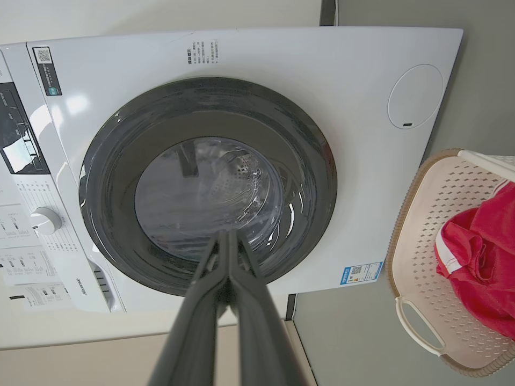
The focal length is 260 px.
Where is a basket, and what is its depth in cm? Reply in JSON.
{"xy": [458, 176], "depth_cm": 42.0}
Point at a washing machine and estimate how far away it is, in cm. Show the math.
Position in the image: (191, 133)
Opposite edges: (14, 179), (422, 155)
Apparent span = sqrt((422 - 14)^2 + (179 - 155)^2) = 409 px
True span: about 82.5 cm
Depth = focal length * true span / apparent span = 260 * 82.5 / 409 = 52.4 cm
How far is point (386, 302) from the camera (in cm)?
77.3
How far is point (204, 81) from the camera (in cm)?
41.6
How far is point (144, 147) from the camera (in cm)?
48.7
